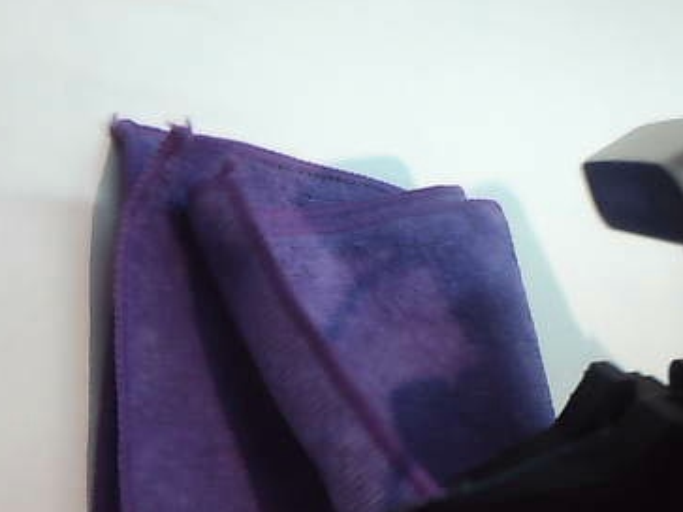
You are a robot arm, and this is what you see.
In the real scene, the cloth near (262, 437) and point (34, 149) are separated by 101 millimetres, point to point.
In this image, the depth of the cloth near (262, 437) is roughly 258 millimetres.
The image puts point (646, 179) at a depth of 212 millimetres.
Point (64, 191) lies at roughly 246 millimetres from the camera.
The z-distance from the camera to point (66, 304) is 240 millimetres.
